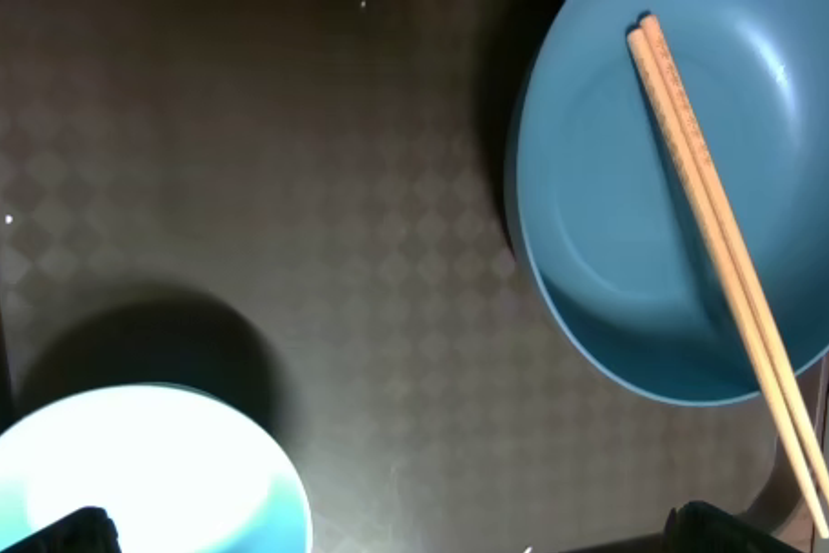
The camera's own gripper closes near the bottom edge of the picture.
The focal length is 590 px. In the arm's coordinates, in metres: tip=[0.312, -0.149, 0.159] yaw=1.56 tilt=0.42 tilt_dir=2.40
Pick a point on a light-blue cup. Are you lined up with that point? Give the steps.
Light-blue cup: pixel (142, 452)
Spot straight below the gripper: (275, 352)
Gap right in the picture ≈ -0.055 m
Gap up in the picture ≈ -0.040 m
Picture right, in the arm's axes = (cos(yaw), sin(yaw)) = (cos(1.56), sin(1.56)) = (0.011, 1.000)
Picture up, in the arm's axes = (-sin(yaw), cos(yaw)) = (-1.000, 0.011)
Move = gap right × picture right + gap up × picture up = -0.055 × (0.011, 1.000) + (-0.040) × (-1.000, 0.011) = (0.039, -0.055) m
Goal = tip + move = (0.312, -0.149) + (0.039, -0.055) = (0.351, -0.204) m
Distance to move = √(0.039² + (-0.055)²) = 0.067 m
Lined up (within 0.02 m)? 0.067 ≥ 0.02, so no
